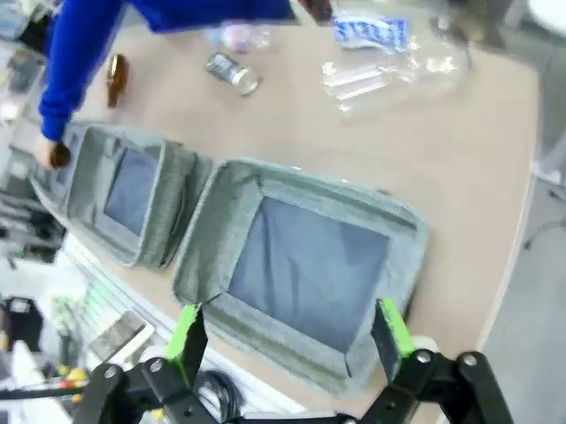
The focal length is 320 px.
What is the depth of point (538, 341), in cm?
88.3
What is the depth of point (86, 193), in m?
0.619
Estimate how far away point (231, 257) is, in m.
0.481
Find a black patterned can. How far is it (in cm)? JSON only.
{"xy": [232, 72], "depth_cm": 52.2}
